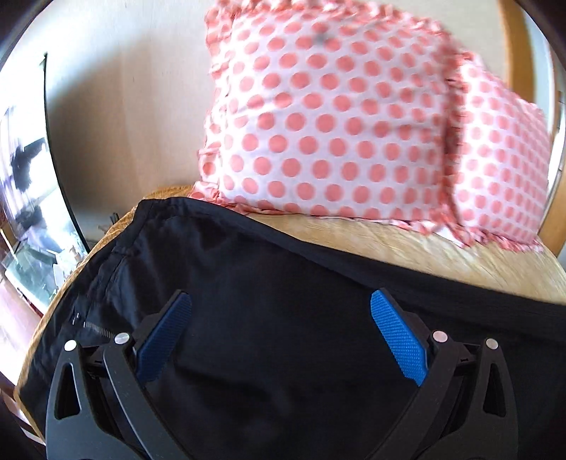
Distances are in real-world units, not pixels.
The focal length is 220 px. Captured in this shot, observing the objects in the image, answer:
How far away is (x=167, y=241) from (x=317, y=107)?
277mm

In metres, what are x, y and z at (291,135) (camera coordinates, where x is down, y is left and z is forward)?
(-0.136, -0.013, 0.288)

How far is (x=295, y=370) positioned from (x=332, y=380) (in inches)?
1.18

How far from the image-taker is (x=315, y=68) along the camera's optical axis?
24.8cm

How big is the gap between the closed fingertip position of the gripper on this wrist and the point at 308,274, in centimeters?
9.8

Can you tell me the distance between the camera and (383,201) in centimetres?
30.8

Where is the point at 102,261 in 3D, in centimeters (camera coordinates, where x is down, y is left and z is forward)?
(4.2, 25.7, 23.4)

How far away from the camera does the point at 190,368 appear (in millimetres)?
141

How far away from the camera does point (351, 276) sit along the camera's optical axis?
22.2 centimetres

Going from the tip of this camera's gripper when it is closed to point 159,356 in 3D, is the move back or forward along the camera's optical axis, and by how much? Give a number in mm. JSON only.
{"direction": "back", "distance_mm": 63}

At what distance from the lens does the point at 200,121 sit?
15.53 inches

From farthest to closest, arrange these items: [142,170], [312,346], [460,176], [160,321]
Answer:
[142,170], [460,176], [312,346], [160,321]

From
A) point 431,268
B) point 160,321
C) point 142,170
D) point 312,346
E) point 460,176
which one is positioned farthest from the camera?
point 142,170

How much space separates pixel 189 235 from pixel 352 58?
0.348 meters

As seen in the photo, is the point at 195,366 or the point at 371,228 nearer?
the point at 195,366

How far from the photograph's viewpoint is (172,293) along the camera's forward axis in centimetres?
20.2

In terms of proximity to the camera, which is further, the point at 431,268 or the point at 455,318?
the point at 431,268

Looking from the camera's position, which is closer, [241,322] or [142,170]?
[241,322]

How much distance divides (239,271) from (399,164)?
27.0cm

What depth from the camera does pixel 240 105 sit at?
287 millimetres

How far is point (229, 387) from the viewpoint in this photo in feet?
0.441

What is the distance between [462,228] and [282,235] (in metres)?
0.340

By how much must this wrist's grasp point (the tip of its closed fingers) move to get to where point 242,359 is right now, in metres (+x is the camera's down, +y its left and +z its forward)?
(0.064, 0.031, 0.018)

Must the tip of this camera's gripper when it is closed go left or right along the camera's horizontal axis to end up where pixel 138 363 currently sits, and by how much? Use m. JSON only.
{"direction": "left", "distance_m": 0.050}

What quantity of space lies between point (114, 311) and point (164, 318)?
17.5cm

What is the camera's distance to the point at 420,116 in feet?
0.840

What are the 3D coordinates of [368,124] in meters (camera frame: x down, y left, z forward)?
(-0.154, -0.124, 0.270)
